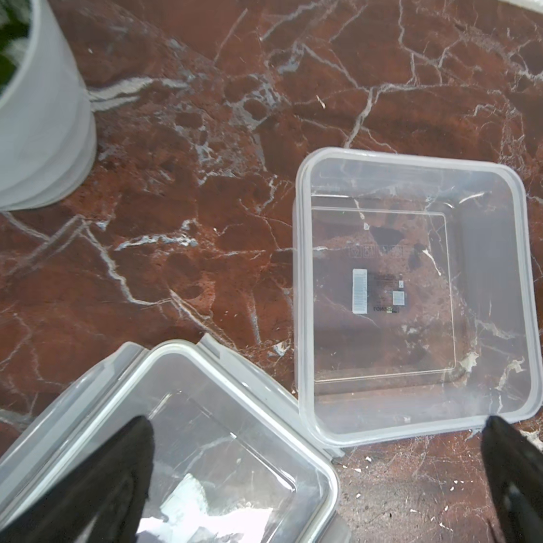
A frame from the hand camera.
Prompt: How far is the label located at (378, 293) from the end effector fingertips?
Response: approximately 19.2 centimeters

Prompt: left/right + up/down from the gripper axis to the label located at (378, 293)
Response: right: 5.0 centimeters; down: 6.9 centimeters

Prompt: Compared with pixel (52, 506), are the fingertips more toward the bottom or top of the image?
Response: top

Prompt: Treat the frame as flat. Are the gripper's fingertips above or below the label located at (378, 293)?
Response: below

